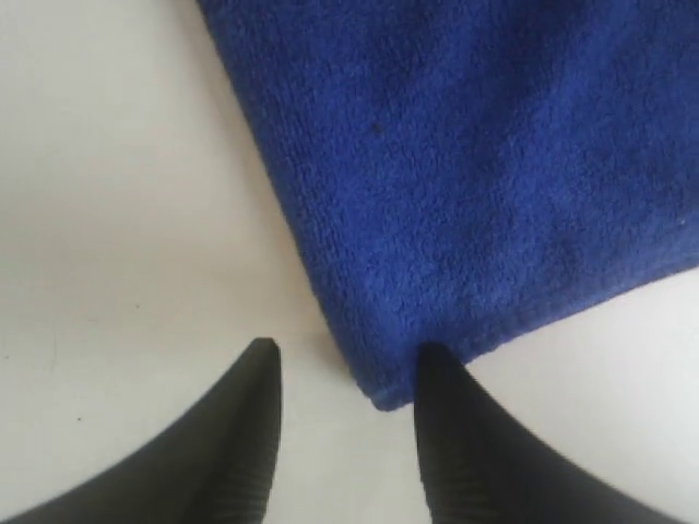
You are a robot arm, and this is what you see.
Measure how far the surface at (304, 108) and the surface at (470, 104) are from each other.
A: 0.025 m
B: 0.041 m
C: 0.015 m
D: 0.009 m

B

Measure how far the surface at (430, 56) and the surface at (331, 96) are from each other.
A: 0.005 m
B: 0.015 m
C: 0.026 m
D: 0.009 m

C

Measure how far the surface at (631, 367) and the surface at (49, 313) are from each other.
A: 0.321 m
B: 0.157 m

B

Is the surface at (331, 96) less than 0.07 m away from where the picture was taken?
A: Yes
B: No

B

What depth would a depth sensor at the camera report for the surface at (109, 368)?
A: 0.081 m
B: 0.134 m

B

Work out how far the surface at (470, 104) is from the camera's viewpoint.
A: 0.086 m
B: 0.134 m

B

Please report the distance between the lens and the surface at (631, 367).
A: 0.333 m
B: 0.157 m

B

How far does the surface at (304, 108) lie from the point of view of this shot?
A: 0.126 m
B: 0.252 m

A

